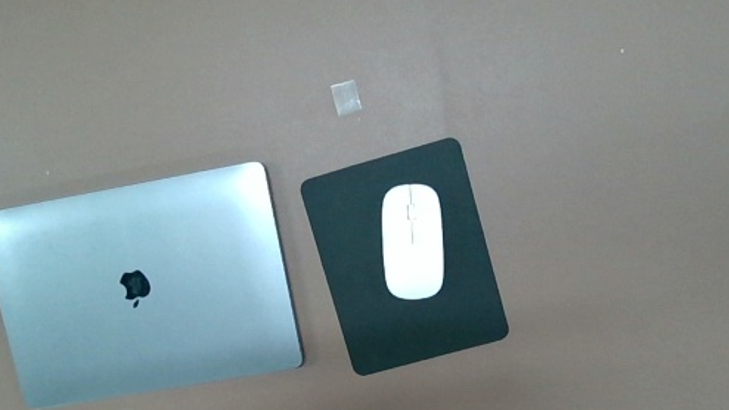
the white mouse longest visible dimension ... 0.114 m
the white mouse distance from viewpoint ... 0.562 m
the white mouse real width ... 0.058 m
